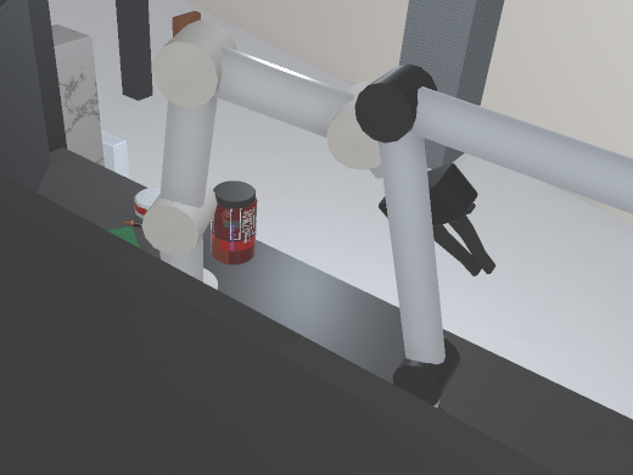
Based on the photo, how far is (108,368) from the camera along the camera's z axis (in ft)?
1.627

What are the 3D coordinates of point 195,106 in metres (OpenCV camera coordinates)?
(-0.165, -0.178, 0.958)

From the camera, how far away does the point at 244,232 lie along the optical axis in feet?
4.168

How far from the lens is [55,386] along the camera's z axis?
22.17 inches

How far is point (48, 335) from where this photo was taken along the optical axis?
0.531m

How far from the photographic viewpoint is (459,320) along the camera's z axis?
8.637 feet

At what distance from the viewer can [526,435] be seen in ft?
3.381

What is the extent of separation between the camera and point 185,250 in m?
1.094

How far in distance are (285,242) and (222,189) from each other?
1.699m

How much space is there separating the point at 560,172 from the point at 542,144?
33 mm

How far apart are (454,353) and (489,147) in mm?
324

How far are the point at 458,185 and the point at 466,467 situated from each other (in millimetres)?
687

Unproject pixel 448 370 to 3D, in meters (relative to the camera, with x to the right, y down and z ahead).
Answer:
(0.172, 0.174, 0.928)

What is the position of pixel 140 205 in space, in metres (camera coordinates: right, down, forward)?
(-0.350, -0.064, 1.395)

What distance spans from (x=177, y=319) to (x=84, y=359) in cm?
13.4

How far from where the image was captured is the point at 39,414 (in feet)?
1.994

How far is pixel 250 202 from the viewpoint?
1.250 m
